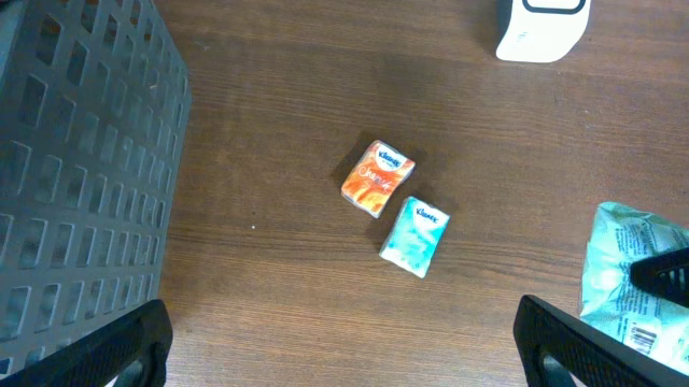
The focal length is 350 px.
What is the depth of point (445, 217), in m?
0.387
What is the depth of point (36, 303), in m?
0.201
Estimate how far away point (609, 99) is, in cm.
45.3
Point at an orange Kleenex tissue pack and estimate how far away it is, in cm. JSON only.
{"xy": [383, 167], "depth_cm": 40.0}
